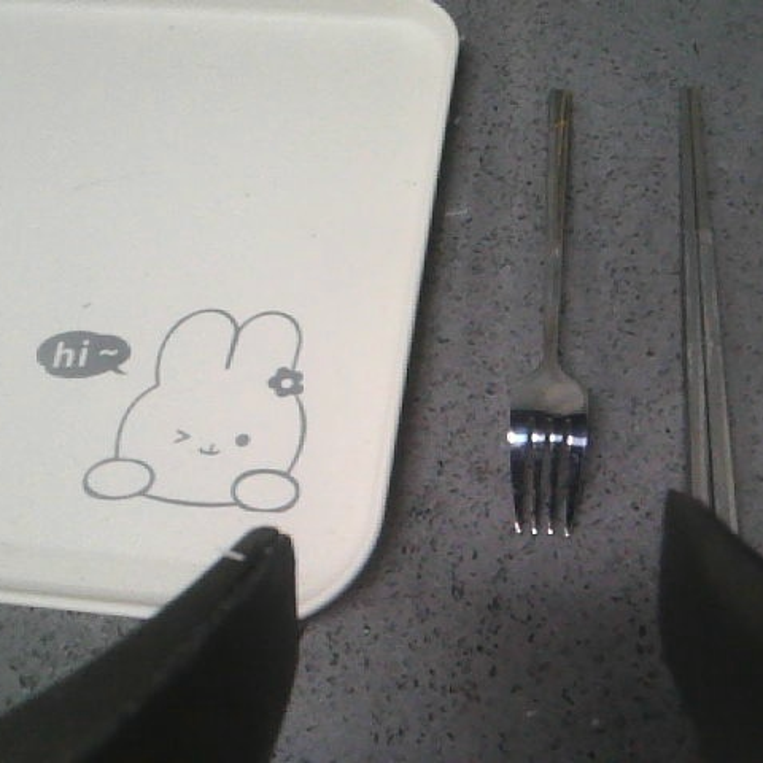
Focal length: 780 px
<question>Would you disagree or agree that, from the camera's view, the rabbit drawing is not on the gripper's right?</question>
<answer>agree</answer>
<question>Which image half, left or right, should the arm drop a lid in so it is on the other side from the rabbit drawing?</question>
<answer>right</answer>
